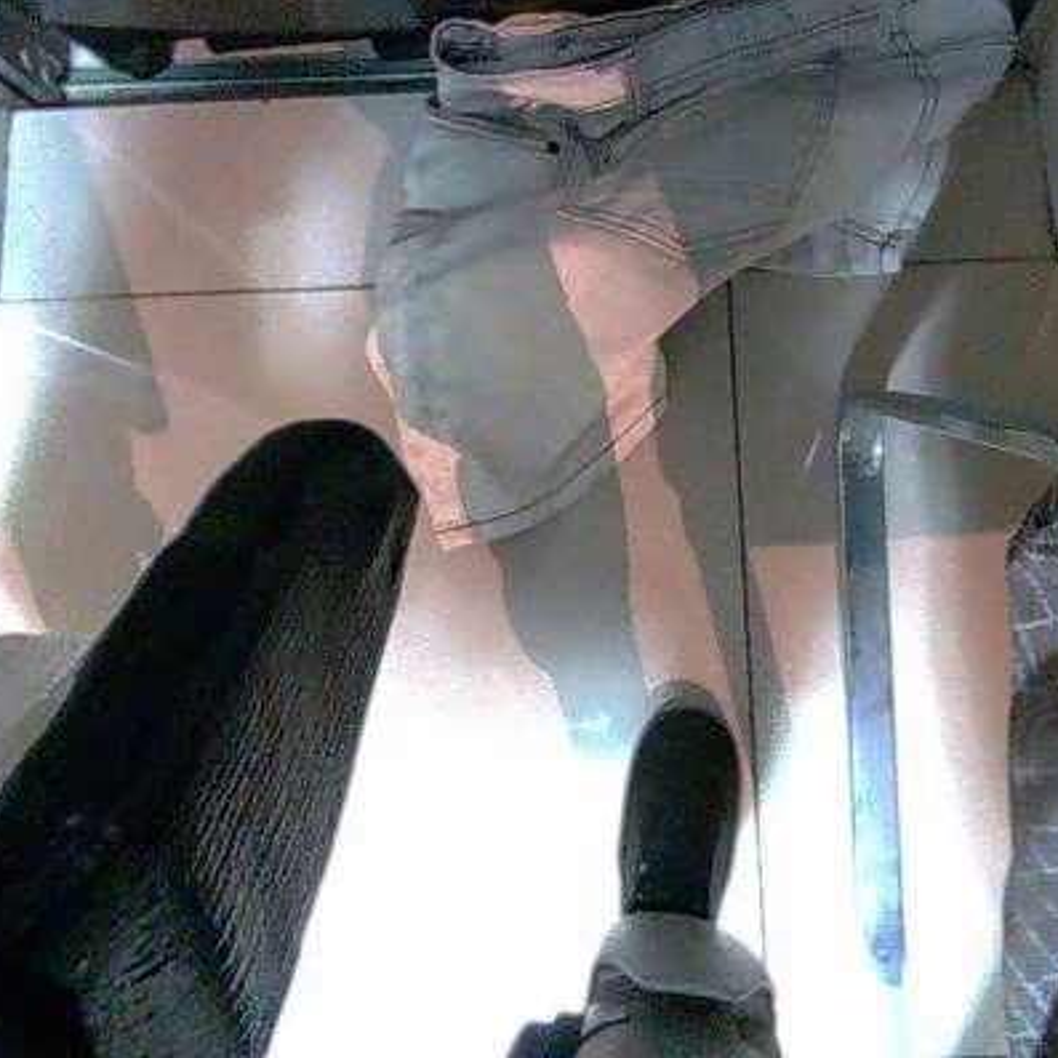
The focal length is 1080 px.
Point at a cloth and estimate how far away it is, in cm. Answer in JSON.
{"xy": [614, 163], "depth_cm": 60.3}
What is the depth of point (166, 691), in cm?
6.4
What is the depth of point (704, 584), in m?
0.648
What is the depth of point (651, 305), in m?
0.561
